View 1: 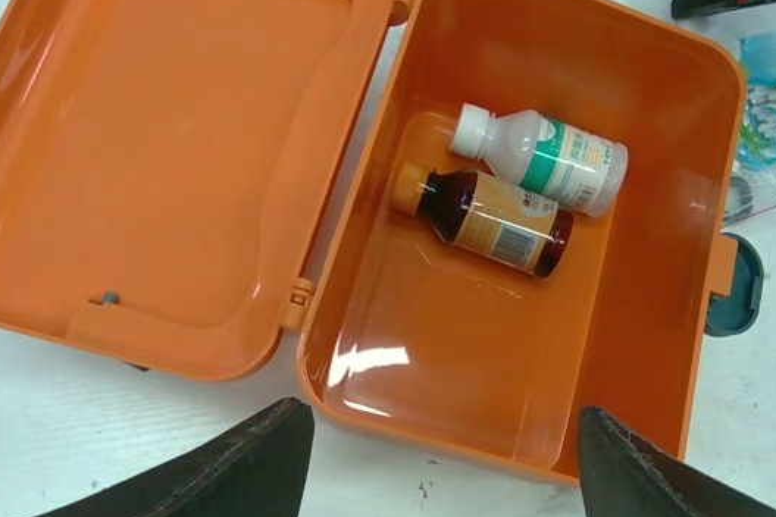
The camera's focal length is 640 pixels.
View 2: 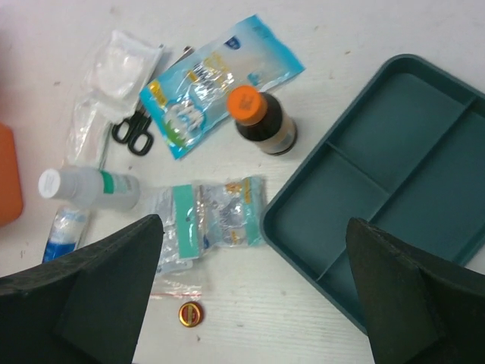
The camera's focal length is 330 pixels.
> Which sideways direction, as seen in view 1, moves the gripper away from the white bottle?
left
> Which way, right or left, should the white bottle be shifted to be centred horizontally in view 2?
right
